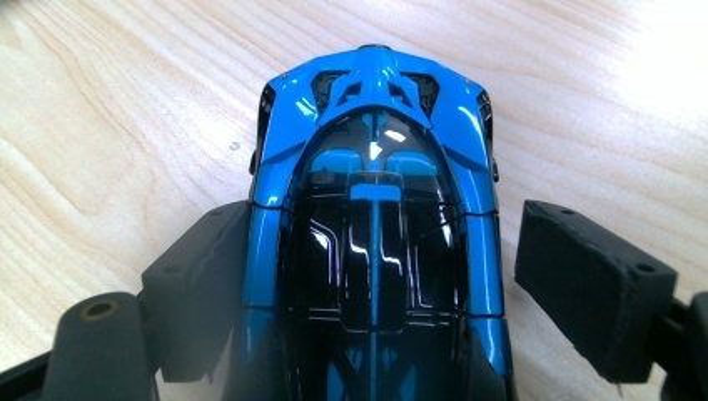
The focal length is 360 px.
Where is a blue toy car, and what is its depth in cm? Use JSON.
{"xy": [373, 323], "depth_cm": 6.8}
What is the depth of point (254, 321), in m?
0.072
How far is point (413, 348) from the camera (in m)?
0.068
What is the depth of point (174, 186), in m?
0.121
